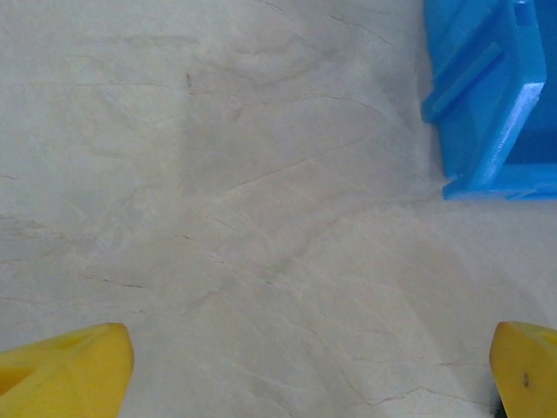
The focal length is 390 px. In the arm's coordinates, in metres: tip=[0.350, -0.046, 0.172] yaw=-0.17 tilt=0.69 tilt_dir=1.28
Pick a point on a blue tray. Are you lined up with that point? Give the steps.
Blue tray: pixel (525, 105)
Where the gripper would land if it went straight down: (286, 311)
Gap right in the image ~ 0.098 m
Gap up in the image ~ 0.090 m
Image right, in the arm's axes = (cos(yaw), sin(yaw)) = (cos(-0.17), sin(-0.17)) = (0.986, -0.169)
Image up, in the arm's axes = (-sin(yaw), cos(yaw)) = (0.169, 0.986)
Move = gap right * image right + gap up * image up = 0.098 * (0.986, -0.169) + 0.090 * (0.169, 0.986) = (0.112, 0.072) m
Goal = tip + move = (0.350, -0.046) + (0.112, 0.072) = (0.462, 0.026) m
Length of the move = sqrt(0.112**2 + 0.072**2) = 0.133 m
Lined up (within 0.02 m)? 0.133 >= 0.02, so no
